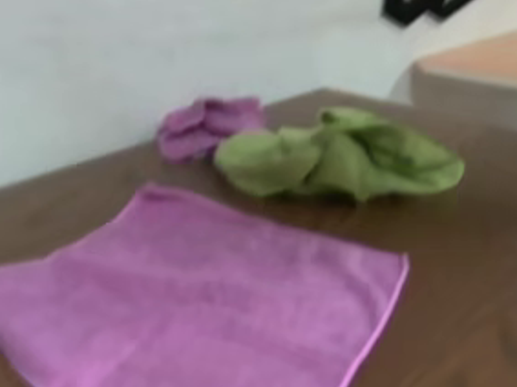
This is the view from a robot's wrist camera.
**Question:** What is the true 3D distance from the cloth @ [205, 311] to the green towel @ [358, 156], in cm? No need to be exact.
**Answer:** about 32 cm

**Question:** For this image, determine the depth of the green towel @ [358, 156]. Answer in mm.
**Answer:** about 706 mm

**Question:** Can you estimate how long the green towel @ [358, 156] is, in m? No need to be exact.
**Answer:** about 0.29 m

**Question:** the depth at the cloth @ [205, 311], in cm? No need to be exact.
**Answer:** about 47 cm

